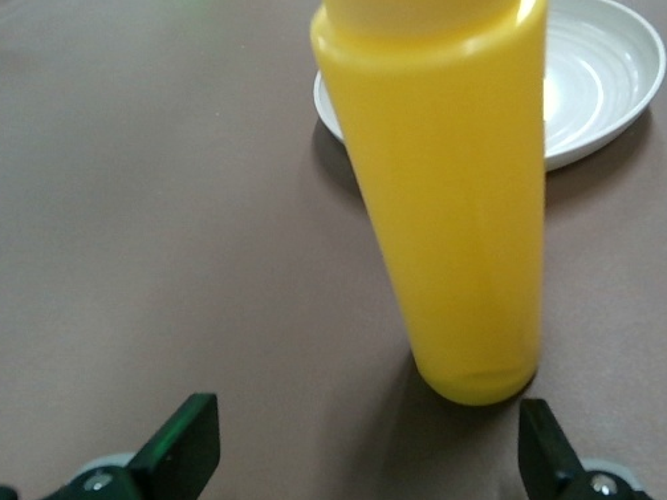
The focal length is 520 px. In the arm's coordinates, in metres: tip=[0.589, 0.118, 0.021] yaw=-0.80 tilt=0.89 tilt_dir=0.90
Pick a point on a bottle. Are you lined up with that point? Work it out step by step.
Bottle: pixel (446, 167)
Going straight down, the gripper lands at: (387, 435)
Error right in the image ≈ 0.034 m
Error up in the image ≈ 0.009 m
Image right, in the arm's axes = (cos(yaw), sin(yaw)) = (cos(-0.80), sin(-0.80)) = (0.697, -0.717)
Image up, in the arm's axes = (-sin(yaw), cos(yaw)) = (0.717, 0.697)
Move = error right · image right + error up · image up = 0.034 · (0.697, -0.717) + 0.009 · (0.717, 0.697) = (0.030, -0.018) m
New position = tip + move = (0.589, 0.118) + (0.030, -0.018) = (0.619, 0.100) m
Length of the move = √(0.030² + (-0.018)²) = 0.035 m
Lined up (within 0.02 m)? 0.035 ≥ 0.02, so no
